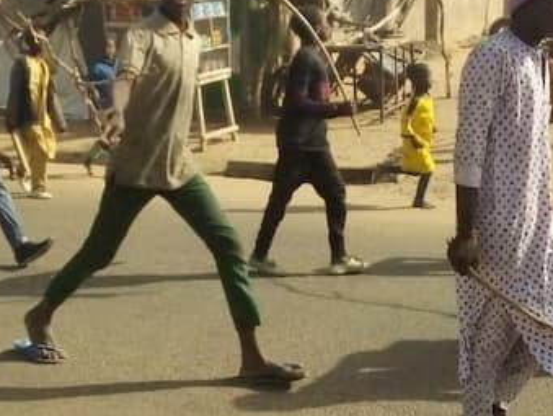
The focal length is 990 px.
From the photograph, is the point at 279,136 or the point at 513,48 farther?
the point at 279,136

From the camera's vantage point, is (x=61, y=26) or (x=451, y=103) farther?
(x=451, y=103)

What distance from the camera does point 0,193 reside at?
19.6ft

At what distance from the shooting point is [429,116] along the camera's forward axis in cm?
825

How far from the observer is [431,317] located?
17.3ft

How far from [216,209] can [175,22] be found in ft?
2.63

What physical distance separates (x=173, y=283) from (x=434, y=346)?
1.81 meters

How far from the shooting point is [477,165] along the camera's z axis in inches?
123

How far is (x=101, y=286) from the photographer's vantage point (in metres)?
5.86

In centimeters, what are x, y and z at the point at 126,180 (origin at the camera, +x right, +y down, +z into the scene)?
(-62, -12, 408)

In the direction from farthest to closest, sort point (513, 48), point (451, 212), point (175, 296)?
point (451, 212) → point (175, 296) → point (513, 48)

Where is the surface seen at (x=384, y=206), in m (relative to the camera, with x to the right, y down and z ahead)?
(0.95, -0.02, 8.83)

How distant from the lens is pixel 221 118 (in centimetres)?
1482

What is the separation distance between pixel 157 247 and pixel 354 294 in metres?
1.78

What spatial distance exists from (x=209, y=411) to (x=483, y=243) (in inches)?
54.1

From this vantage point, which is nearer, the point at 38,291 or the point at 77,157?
the point at 38,291

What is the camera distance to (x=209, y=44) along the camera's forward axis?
45.9ft

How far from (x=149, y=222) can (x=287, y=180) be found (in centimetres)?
213

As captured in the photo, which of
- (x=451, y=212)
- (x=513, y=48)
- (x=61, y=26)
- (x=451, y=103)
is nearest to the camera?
(x=513, y=48)

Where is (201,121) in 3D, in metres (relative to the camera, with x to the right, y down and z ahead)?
(-0.95, -1.10, 12.55)

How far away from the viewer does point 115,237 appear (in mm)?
4197

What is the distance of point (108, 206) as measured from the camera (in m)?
4.17

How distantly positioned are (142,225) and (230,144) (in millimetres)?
5674
